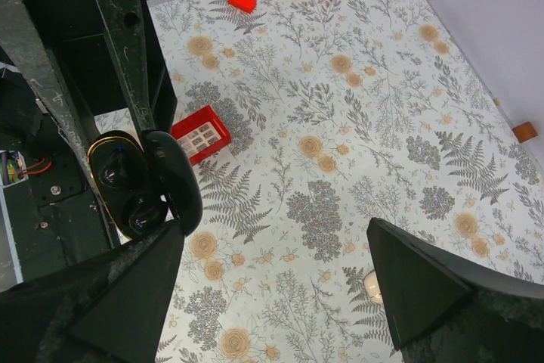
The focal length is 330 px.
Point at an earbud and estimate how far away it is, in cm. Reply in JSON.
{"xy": [119, 173], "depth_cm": 13.6}
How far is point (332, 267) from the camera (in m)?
0.50
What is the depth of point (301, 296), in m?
0.49
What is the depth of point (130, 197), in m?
0.14
